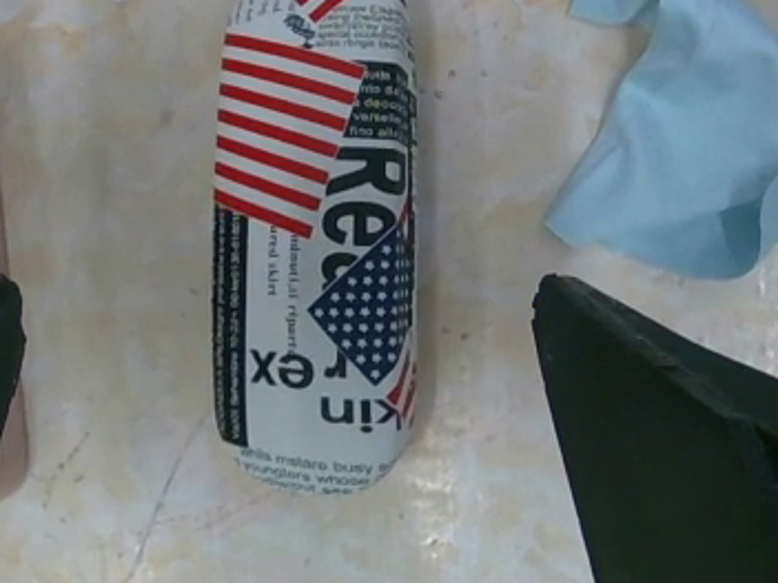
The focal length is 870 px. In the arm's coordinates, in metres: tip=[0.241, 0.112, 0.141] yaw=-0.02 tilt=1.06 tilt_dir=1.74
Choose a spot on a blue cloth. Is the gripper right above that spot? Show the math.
Blue cloth: pixel (712, 156)
Where the gripper would land: (399, 298)
Gap right in the image ≈ 0.085 m
Gap up in the image ≈ 0.039 m
Image right, in the arm's axes = (cos(yaw), sin(yaw)) = (cos(-0.02), sin(-0.02)) = (1.000, -0.020)
Image up, in the arm's axes = (-sin(yaw), cos(yaw)) = (0.020, 1.000)
Move = gap right × image right + gap up × image up = 0.085 × (1.000, -0.020) + 0.039 × (0.020, 1.000) = (0.086, 0.037) m
Goal = tip + move = (0.241, 0.112) + (0.086, 0.037) = (0.327, 0.149) m
Distance to move = √(0.086² + 0.037²) = 0.094 m
Lined up (within 0.02 m)? 0.094 ≥ 0.02, so no
